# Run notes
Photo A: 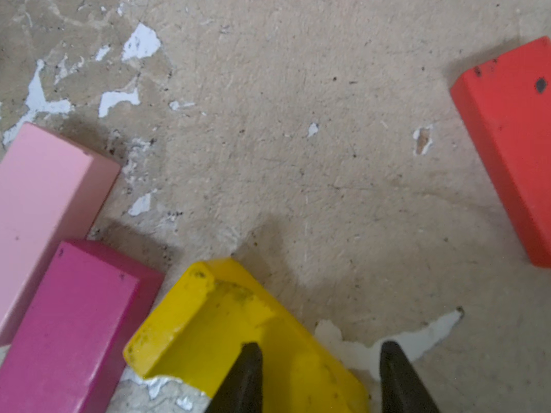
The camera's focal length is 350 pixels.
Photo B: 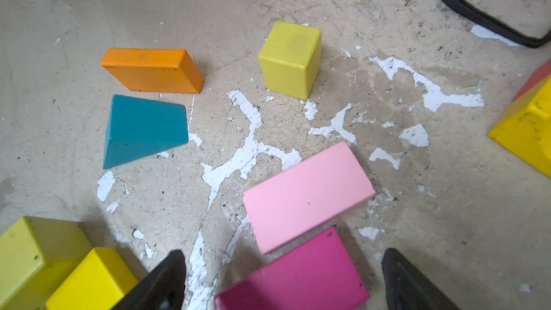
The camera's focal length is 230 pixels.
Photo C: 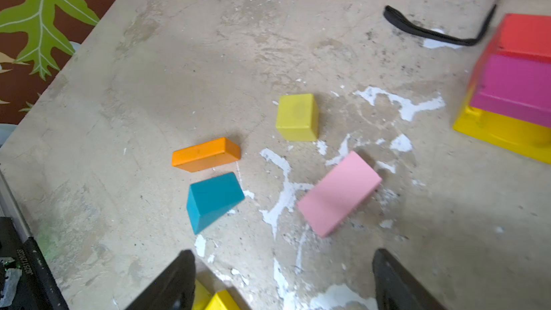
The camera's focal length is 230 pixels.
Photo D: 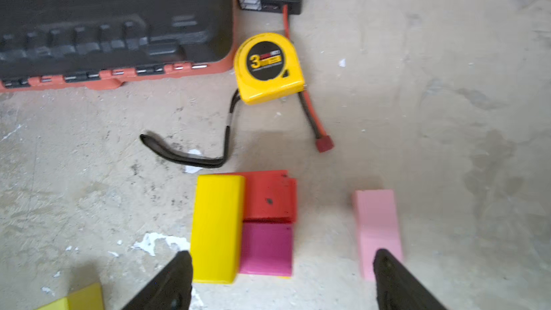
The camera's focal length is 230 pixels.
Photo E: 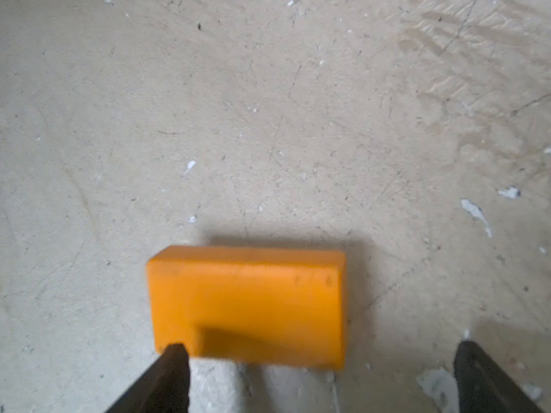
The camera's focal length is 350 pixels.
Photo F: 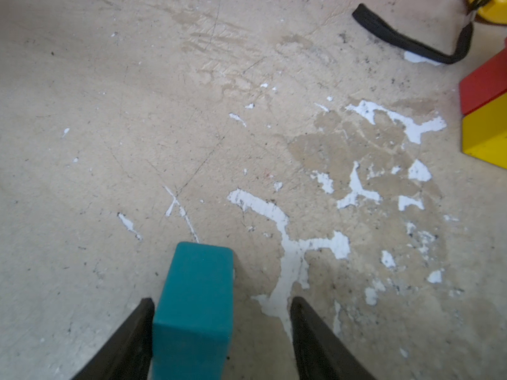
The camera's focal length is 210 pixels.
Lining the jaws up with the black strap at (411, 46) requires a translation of 14.7cm to the right and 10.5cm up.
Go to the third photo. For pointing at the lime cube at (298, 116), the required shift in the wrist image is up.
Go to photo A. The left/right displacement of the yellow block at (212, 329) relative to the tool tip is 2.8cm to the left.
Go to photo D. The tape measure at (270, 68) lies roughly 14.6cm from the fingertips.
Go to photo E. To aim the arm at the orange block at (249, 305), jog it 1.9cm to the left and 1.1cm up.
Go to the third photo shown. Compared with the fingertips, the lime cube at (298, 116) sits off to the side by 1.5cm to the right.
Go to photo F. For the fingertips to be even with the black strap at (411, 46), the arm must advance 12.8cm.
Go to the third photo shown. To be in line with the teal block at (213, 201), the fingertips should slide 5.7cm to the left.
